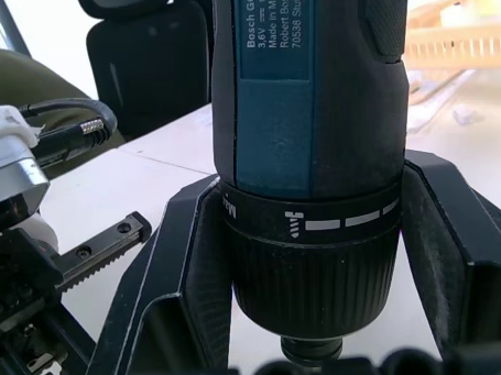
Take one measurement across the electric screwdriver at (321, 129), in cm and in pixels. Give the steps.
True size: about 3.5 cm
Edge pixels: (214, 129), (404, 129)
Apparent size = 404 - 214 = 190 px
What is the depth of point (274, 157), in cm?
7.4
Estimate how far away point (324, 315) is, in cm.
8.4
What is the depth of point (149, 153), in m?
0.606
